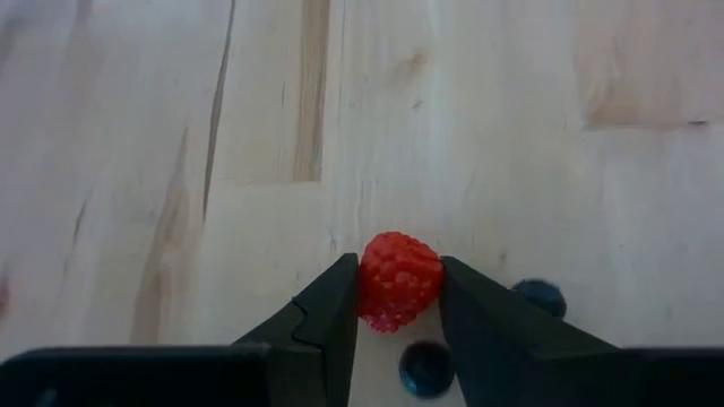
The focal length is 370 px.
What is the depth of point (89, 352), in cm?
3.5
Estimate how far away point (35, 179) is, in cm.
15.4
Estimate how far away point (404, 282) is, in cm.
9.3
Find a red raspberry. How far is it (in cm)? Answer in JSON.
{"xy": [398, 280], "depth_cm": 9.3}
